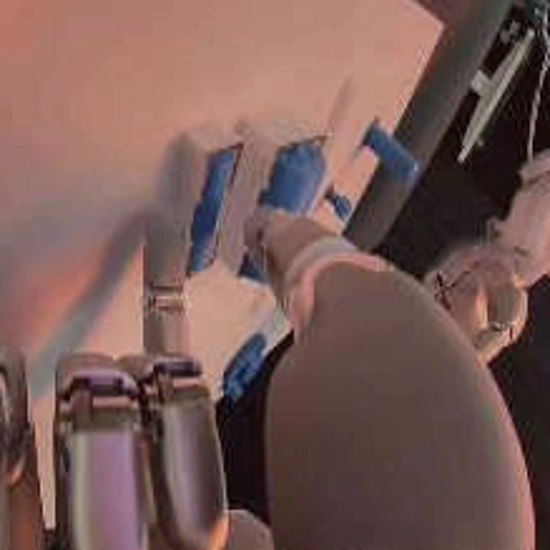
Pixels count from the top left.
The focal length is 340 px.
If I drew a straight line from the surface at (79, 36) to the surface at (104, 292), how long would it be in meters? Answer in a sentence. The real-world distance between the surface at (79, 36) and the surface at (104, 292) is approximately 0.087 metres.
i need the depth for the surface at (172, 212)
Answer in meters. Answer in a sentence. The z-distance from the camera to the surface at (172, 212) is 0.142 metres.
Less than 0.042 metres from the camera: is that where the surface at (204, 31) is? No
Distance between the surface at (172, 212) and the surface at (204, 31) please
Answer in meters. Answer in a sentence. From the surface at (172, 212) to the surface at (204, 31) it is 0.063 metres.
How far into the scene is the surface at (297, 16), counting from the camera in meters? Answer in a sentence. Looking through the camera, the surface at (297, 16) is about 0.131 metres away.
Give me the range from the camera to the surface at (79, 36). Answer in meters. Answer in a sentence. The distance between the camera and the surface at (79, 36) comes out to 0.071 metres.
Depth estimate for the surface at (13, 315), please. Answer in meters. Answer in a sentence. In this image, the depth of the surface at (13, 315) is roughly 0.098 metres.
Find the distance between the surface at (104, 292) and the camera. Answer in meters. Tell me briefly. The camera depth at the surface at (104, 292) is 0.133 metres.
